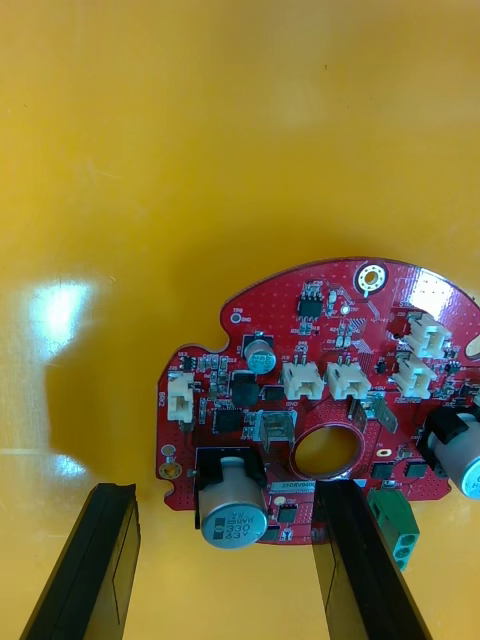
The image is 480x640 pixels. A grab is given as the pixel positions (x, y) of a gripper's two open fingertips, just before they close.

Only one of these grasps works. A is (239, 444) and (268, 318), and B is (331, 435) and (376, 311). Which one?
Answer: B

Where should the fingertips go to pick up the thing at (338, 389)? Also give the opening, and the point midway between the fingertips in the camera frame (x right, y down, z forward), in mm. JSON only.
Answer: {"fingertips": [[337, 415], [361, 336]], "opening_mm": 22, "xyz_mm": [28, 16, 94]}

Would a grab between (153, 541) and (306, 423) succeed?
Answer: Yes

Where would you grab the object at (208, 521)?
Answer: [[147, 489], [301, 480]]

